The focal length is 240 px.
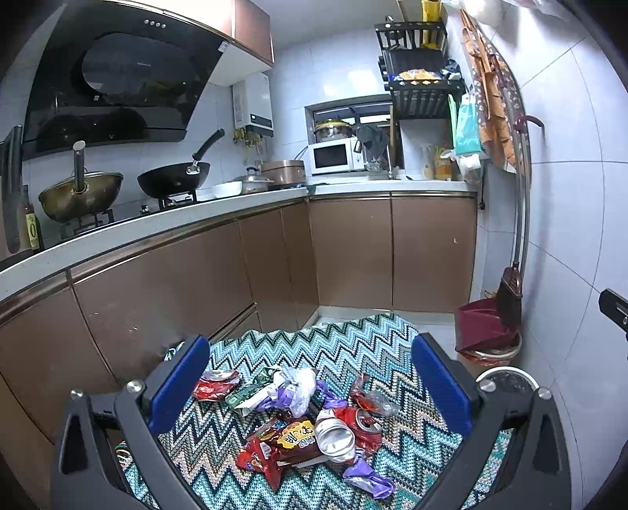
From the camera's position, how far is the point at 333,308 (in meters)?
1.466

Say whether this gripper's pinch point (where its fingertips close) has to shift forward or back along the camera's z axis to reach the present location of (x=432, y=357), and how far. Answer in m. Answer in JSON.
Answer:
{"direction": "back", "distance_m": 0.041}

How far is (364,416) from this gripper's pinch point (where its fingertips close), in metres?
0.267

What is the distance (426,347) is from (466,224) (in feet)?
3.924

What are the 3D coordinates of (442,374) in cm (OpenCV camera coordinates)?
(5.3, 4.4, 7.9)

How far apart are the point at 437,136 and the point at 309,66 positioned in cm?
116.7

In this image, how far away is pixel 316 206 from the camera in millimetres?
1292

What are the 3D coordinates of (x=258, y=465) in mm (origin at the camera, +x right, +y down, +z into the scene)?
(-71, 272, 236)

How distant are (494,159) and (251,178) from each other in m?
1.325

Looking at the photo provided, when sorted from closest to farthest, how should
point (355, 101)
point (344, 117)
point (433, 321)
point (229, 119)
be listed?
point (433, 321)
point (229, 119)
point (355, 101)
point (344, 117)

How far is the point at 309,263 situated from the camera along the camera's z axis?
1339 mm

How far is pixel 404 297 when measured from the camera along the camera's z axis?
127.4 centimetres

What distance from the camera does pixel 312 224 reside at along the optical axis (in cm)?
133.6

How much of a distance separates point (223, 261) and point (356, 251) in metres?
0.777

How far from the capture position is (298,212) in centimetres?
120.2

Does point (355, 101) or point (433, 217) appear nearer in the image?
point (433, 217)

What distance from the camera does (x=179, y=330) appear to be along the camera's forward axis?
55.3cm

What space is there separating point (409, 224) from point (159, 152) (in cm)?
134.2

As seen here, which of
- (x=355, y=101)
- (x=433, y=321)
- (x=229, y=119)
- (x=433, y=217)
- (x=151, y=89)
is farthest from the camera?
(x=355, y=101)

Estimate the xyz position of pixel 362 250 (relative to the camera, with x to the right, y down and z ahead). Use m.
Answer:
(0.280, -0.071, 1.277)

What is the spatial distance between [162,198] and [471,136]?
4.096 feet

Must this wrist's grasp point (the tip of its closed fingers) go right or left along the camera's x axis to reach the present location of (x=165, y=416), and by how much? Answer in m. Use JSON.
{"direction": "left", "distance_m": 0.054}

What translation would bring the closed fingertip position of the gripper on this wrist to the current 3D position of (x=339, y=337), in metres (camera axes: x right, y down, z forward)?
(0.067, 0.138, 0.411)

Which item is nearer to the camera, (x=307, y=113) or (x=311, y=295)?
(x=311, y=295)

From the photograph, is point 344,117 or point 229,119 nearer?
point 229,119

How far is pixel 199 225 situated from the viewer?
620mm

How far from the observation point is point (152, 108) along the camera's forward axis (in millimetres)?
734
